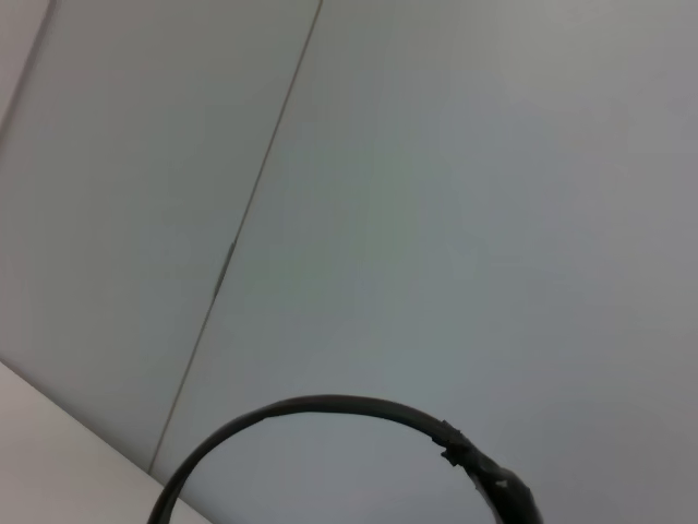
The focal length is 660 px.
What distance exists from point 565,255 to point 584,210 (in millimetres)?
31

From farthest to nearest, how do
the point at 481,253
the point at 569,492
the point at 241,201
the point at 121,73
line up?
the point at 121,73, the point at 241,201, the point at 481,253, the point at 569,492

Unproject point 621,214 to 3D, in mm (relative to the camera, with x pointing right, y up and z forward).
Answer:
(161, 30, 404)

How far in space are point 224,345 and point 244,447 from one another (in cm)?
8.4

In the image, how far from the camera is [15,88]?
0.75 meters

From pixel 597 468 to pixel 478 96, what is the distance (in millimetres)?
256

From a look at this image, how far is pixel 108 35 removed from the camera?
694 mm

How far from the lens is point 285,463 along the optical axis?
1.635 ft

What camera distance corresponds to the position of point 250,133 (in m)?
0.57

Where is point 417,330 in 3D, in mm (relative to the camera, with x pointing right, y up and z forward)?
(43, -47, 461)

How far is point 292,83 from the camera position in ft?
1.84

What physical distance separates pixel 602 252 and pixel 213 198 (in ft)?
1.10

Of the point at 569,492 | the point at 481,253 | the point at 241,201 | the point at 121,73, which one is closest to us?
the point at 569,492

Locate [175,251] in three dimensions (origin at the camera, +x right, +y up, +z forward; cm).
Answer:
(-16.4, 1.1, 59.7)

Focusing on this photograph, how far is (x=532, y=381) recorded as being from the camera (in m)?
0.41

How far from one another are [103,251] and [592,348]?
1.518 feet

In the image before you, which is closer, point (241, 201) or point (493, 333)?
point (493, 333)

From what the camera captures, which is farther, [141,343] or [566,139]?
[141,343]

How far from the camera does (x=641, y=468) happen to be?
37.4 centimetres

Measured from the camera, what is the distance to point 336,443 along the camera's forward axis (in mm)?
479

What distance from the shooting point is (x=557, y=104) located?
0.44 meters

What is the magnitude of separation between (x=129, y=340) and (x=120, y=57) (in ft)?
0.95

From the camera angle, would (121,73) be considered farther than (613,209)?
Yes
